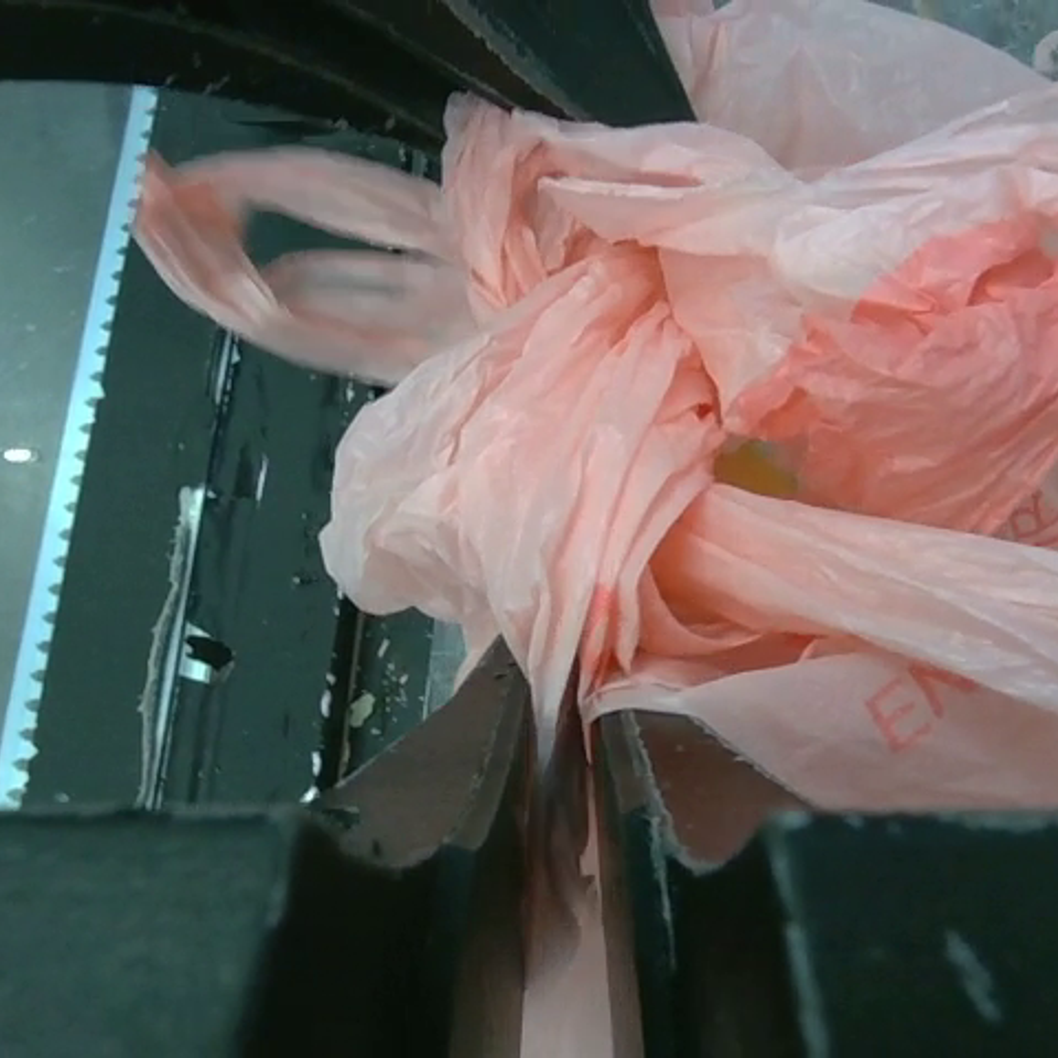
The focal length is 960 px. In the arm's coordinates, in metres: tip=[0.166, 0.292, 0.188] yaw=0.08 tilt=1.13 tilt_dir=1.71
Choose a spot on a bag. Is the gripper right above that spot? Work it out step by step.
Bag: at (840, 439)
Spot straight below the gripper: (565, 641)
Offset right in the picture ≈ 0.040 m
Offset up in the picture ≈ 0.023 m
Picture right, in the arm's axes = (cos(yaw), sin(yaw)) = (cos(0.08), sin(0.08)) = (0.997, 0.080)
Picture up, in the arm's axes = (-sin(yaw), cos(yaw)) = (-0.080, 0.997)
Move = offset right · picture right + offset up · picture up = 0.040 · (0.997, 0.080) + 0.023 · (-0.080, 0.997) = (0.038, 0.026) m
Goal = tip + move = (0.166, 0.292) + (0.038, 0.026) = (0.204, 0.318) m
Length of the move = √(0.038² + 0.026²) = 0.046 m
Lined up (within 0.02 m)? 0.046 ≥ 0.02, so no
